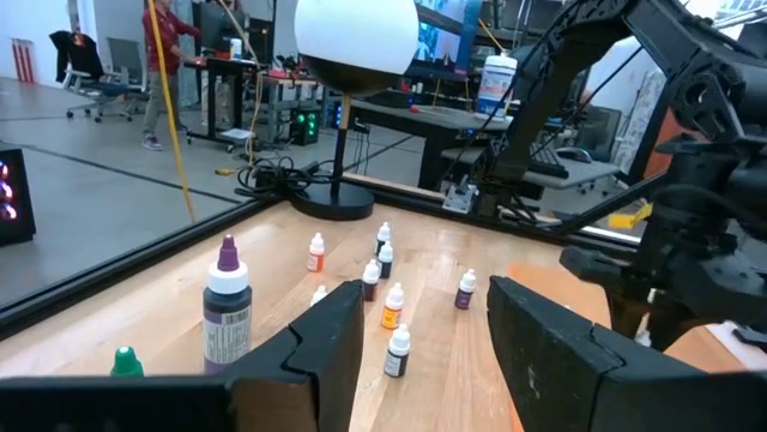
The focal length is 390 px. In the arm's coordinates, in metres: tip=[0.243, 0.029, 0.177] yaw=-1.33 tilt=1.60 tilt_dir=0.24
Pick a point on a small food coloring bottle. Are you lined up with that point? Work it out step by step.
Small food coloring bottle: at (398, 354)
Going straight down, the gripper lands: below the picture
Error right in the picture: about 0.027 m
Error up in the picture: about 0.181 m
Picture right, in the arm's axes = (cos(yaw), sin(yaw)) = (cos(-1.33), sin(-1.33)) = (0.238, -0.971)
Picture up, in the arm's axes = (-sin(yaw), cos(yaw)) = (0.971, 0.238)
Move = error right * picture right + error up * picture up = 0.027 * (0.238, -0.971) + 0.181 * (0.971, 0.238) = (0.182, 0.017) m
New position = tip + move = (0.243, 0.029) + (0.182, 0.017) = (0.425, 0.046) m
Distance to move = sqrt(0.182^2 + 0.017^2) = 0.183 m
Lined up (within 0.02 m)? 0.183 >= 0.02, so no
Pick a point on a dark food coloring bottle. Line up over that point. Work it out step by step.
Dark food coloring bottle: at (387, 251)
Going straight down, the gripper lands: below the picture
Error right in the picture: about 0.014 m
Error up in the picture: about 0.359 m
Picture right, in the arm's axes = (cos(yaw), sin(yaw)) = (cos(-1.33), sin(-1.33)) = (0.238, -0.971)
Picture up, in the arm's axes = (-sin(yaw), cos(yaw)) = (0.971, 0.238)
Move = error right * picture right + error up * picture up = 0.014 * (0.238, -0.971) + 0.359 * (0.971, 0.238) = (0.352, 0.072) m
New position = tip + move = (0.243, 0.029) + (0.352, 0.072) = (0.595, 0.101) m
Distance to move = sqrt(0.352^2 + 0.072^2) = 0.359 m
Lined up to begin with (within 0.02 m)? 0.359 >= 0.02, so no
